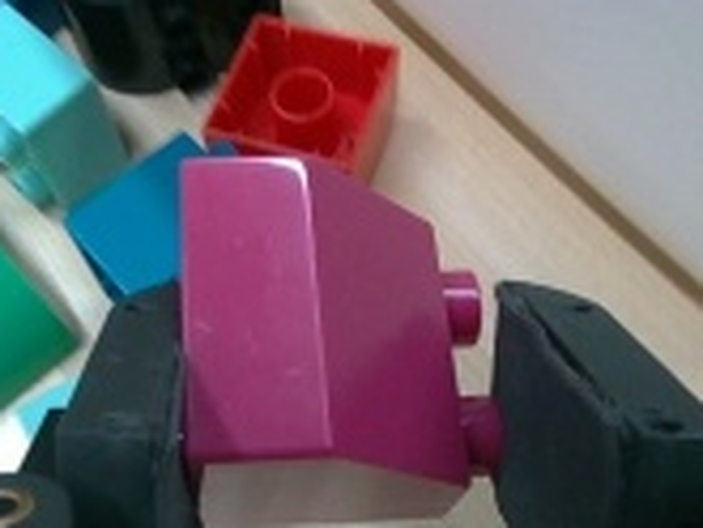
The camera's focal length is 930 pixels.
Need to know if point column 57, row 159 is further from the camera than the magenta brick seen at column 317, row 351.
yes

Point column 683, row 449 from the magenta brick seen at column 317, row 351, distance? [millimeters] Reply in plain English.
approx 33mm

How far does point column 645, row 223 lie from the point of view of this shot? [millimeters] Reply in plain English.
I'd say 175mm.

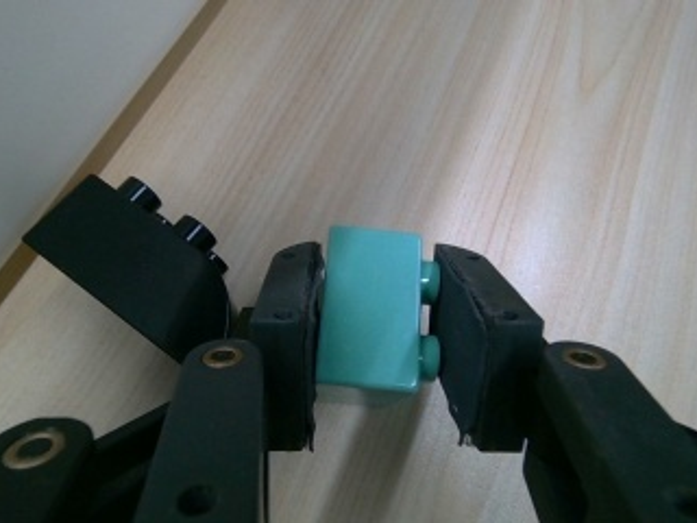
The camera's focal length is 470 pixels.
Need to know if the black block seen at column 131, row 262 is further from the camera than point column 682, row 332.
no

The black block seen at column 131, row 262 from the teal building block seen at column 371, row 306, distance? [millimeters] Reply in plain English.
approx 48mm

How far does the teal building block seen at column 371, row 306 lie from the point of view of this shot? [millimeters] Reply in plain English.
I'd say 82mm.

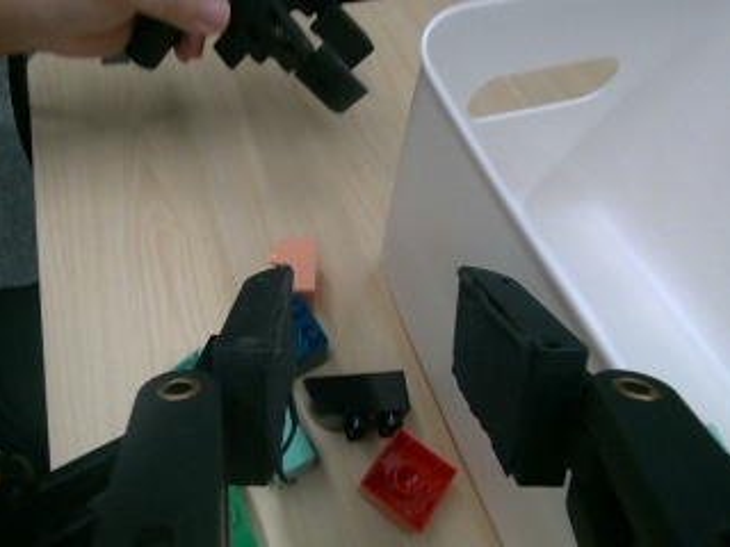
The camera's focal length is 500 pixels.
Need to know if the bin wall seen at column 443, row 229 is further from the camera than point column 464, row 418.
no

The black brick seen at column 359, row 404 from the bin wall seen at column 443, row 229, distance? [millimeters] Reply in plain English.
approx 91mm

How far does the black brick seen at column 359, row 404 lie from the point of view of this shot? [millimeters] Reply in plain English.
I'd say 224mm.

